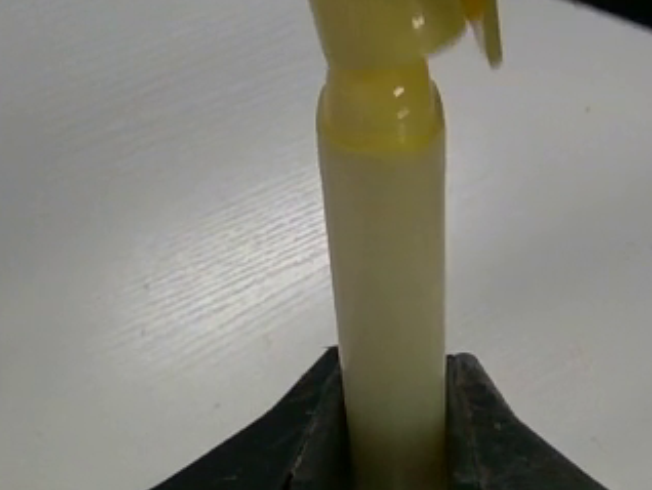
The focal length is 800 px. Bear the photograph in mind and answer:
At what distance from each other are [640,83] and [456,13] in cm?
44.6

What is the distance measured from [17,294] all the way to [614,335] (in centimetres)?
29.4

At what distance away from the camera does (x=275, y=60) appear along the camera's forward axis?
441 millimetres

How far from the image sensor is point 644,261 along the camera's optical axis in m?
0.44

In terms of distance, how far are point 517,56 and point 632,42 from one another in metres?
0.09

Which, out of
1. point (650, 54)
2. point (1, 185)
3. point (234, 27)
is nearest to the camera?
point (1, 185)

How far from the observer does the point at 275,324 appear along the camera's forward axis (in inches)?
15.20

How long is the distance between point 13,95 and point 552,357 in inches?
11.60

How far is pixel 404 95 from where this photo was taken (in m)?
0.09

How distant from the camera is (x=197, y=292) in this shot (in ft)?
1.26

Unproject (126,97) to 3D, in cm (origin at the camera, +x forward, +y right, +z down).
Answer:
(41.7, -9.7, -7.3)

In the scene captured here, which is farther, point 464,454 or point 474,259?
point 474,259

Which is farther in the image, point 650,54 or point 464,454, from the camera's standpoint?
point 650,54

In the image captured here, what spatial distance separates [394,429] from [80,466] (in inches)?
10.78

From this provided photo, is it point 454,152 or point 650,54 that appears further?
point 650,54

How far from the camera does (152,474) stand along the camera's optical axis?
35.2 centimetres

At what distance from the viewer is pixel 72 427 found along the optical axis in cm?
35.4

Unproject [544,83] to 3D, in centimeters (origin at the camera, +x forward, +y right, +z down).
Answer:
(46.9, 13.0, -9.6)

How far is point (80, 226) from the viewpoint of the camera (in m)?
0.39

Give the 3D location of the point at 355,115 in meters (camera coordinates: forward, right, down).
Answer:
(0.088, 0.003, -0.014)

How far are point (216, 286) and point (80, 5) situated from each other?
0.540 ft

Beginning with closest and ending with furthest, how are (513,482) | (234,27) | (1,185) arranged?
(513,482), (1,185), (234,27)

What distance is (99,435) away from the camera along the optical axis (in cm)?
35.4
